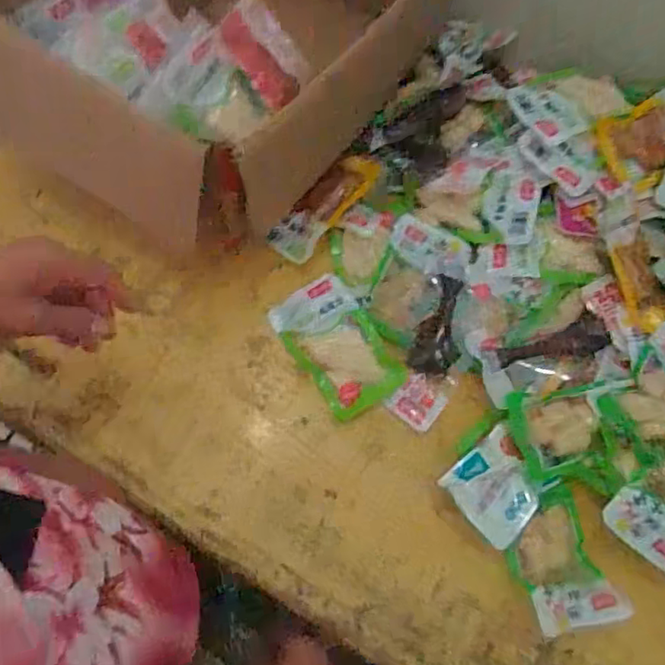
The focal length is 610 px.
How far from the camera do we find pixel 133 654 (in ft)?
1.25

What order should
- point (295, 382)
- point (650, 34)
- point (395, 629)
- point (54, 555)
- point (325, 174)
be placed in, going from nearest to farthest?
point (54, 555) < point (395, 629) < point (295, 382) < point (325, 174) < point (650, 34)

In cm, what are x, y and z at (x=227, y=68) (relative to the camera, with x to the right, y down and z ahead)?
(-9.5, -23.9, 54.8)

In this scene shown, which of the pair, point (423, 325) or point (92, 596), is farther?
point (423, 325)

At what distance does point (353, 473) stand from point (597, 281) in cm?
29.6

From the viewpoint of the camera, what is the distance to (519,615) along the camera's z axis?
523mm

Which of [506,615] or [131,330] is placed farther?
[131,330]

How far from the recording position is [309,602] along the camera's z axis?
51.3 centimetres

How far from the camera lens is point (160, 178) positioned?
0.58m

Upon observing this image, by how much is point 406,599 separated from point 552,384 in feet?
0.76

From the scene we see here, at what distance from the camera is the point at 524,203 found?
59.6 centimetres

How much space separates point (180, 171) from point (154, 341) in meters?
0.17

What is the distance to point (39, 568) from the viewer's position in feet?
1.17

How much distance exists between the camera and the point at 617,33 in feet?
2.34

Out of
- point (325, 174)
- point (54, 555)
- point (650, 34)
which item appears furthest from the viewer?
point (650, 34)

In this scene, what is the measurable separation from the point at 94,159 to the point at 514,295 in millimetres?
421

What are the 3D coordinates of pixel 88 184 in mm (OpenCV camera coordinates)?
(-234, -142, 580)

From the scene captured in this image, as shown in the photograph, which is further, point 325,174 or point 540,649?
point 325,174

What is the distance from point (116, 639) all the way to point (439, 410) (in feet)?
1.06

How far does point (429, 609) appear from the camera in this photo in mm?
518

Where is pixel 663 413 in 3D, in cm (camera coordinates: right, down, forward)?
(28.9, 7.0, 53.6)

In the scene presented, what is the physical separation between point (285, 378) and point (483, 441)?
0.19m

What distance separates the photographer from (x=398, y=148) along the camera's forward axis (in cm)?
65.8
